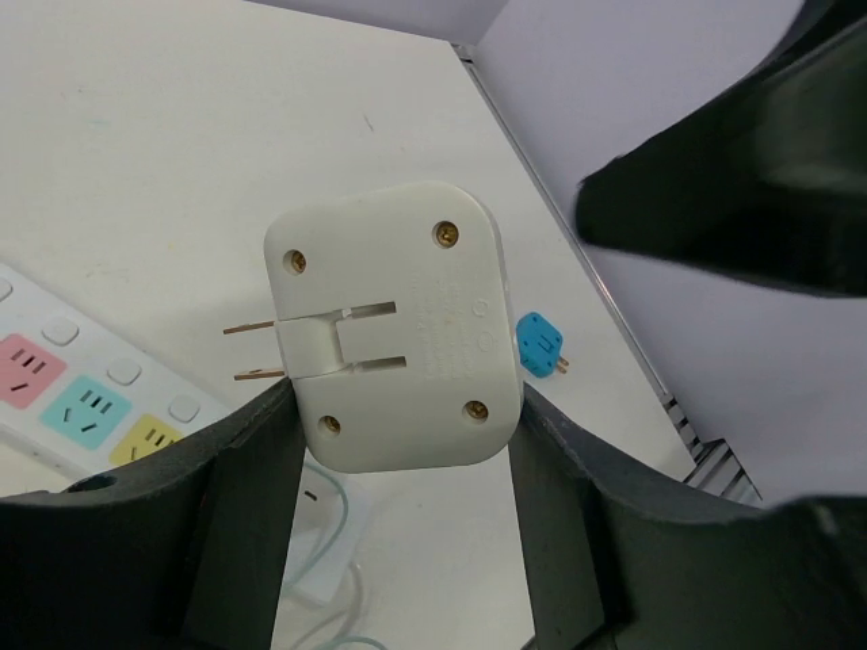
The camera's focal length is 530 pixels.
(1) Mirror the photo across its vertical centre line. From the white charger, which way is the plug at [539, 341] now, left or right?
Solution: left
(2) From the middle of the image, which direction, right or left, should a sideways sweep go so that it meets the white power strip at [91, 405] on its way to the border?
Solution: left
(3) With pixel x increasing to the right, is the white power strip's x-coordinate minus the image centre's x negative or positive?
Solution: negative
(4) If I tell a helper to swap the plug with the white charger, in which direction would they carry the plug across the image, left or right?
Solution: left
